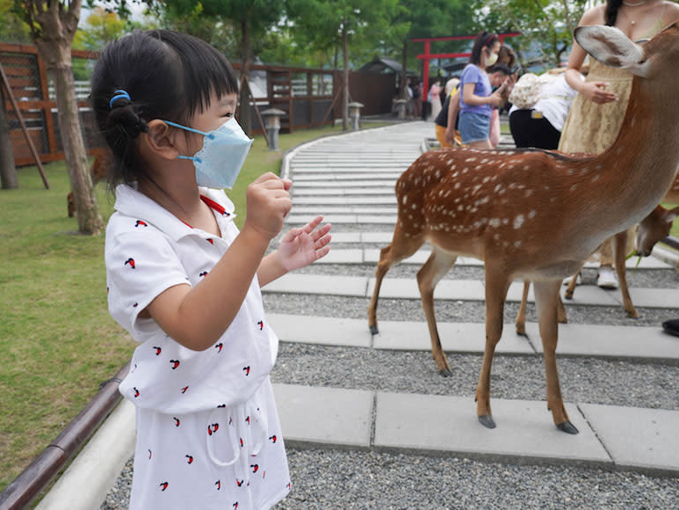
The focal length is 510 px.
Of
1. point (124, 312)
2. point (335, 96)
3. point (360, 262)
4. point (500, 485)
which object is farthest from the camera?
point (335, 96)

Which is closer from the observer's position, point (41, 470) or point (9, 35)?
point (41, 470)

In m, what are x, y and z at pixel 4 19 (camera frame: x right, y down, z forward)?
(-14.63, -10.27, 21.89)

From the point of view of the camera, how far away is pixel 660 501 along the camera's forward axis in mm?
2043

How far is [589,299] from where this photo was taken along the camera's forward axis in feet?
13.5

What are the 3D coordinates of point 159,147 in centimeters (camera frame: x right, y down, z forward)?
(-40, -24, 112)

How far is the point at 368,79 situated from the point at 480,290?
25.6 meters

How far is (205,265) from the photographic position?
1155 millimetres

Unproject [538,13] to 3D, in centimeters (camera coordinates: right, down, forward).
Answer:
(539, -652, 1391)

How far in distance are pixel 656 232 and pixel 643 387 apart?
1503mm

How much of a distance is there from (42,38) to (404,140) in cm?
1113

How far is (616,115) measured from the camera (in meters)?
3.62

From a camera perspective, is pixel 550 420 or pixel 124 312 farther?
pixel 550 420

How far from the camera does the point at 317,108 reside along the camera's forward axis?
2122cm

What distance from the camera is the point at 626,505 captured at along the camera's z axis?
2026 millimetres

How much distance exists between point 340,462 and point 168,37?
1852 mm

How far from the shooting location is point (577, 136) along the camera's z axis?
12.6ft

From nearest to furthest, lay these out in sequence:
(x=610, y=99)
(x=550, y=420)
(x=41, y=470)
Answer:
(x=41, y=470) → (x=550, y=420) → (x=610, y=99)

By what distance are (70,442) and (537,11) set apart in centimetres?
1505

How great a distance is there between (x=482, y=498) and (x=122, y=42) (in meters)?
2.03

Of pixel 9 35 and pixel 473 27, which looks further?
pixel 473 27

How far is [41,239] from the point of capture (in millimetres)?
5386

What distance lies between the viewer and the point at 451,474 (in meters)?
2.20
